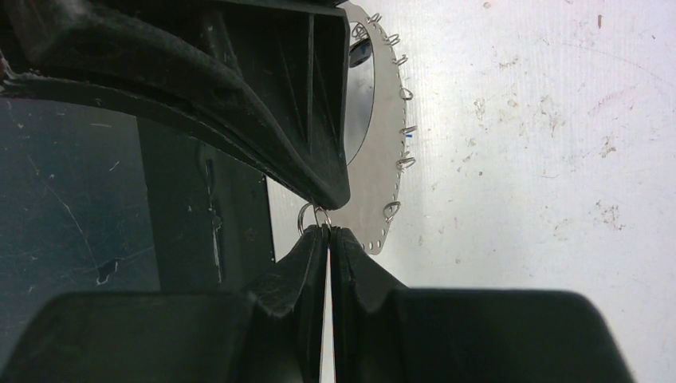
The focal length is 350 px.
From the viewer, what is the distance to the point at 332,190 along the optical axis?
0.15 m

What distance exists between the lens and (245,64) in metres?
0.11

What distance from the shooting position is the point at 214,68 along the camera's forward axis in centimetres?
8.6

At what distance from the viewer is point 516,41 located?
0.34 m

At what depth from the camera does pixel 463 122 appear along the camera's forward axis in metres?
0.35

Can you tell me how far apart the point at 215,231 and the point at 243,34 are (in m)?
0.30

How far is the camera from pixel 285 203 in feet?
1.21

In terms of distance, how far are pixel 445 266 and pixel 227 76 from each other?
1.084 feet

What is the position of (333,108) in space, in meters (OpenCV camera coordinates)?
(-0.001, -0.035, 0.145)

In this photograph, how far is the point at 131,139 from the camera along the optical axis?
1.225ft

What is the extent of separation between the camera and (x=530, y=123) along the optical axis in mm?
347

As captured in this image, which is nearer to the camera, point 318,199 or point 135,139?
point 318,199

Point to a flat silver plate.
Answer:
(382, 159)

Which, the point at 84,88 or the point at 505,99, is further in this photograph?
the point at 505,99

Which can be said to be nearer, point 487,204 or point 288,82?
point 288,82

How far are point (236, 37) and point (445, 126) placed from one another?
0.29 m

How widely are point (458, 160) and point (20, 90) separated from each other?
0.34 m

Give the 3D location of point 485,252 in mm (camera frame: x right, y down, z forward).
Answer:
(157, 65, 362)
